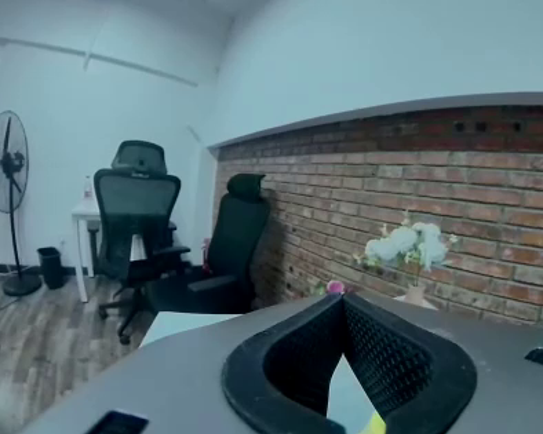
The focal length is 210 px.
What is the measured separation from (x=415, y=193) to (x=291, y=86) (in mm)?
878

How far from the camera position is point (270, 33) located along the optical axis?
1.295 meters

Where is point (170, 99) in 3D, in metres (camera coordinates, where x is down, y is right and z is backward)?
(-1.221, -1.179, -2.118)

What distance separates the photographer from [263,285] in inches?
60.45

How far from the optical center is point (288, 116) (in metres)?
1.042

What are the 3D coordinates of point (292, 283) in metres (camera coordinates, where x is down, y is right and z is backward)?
(0.397, 0.115, -1.247)

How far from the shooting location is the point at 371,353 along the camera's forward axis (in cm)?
7.4

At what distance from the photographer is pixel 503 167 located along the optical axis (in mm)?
363

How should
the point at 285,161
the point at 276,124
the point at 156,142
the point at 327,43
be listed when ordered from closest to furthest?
the point at 327,43, the point at 276,124, the point at 285,161, the point at 156,142

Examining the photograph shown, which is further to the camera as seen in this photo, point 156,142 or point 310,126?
point 156,142

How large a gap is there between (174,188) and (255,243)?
2.114ft

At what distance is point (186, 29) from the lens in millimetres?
1940

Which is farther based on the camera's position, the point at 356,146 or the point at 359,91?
the point at 356,146

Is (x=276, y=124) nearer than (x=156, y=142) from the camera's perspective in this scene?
Yes

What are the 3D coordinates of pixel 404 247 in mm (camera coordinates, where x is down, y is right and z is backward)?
(73, 278, -387)

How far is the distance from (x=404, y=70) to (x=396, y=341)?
31.31 inches

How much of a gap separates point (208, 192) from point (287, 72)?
1.683 m

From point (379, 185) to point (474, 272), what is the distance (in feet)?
1.586

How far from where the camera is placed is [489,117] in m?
0.375

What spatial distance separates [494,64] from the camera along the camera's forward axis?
0.260 m

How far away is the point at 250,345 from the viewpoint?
0.069 meters

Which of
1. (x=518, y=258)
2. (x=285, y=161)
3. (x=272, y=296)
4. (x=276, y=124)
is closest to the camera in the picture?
(x=518, y=258)

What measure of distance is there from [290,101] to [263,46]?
30.93 inches
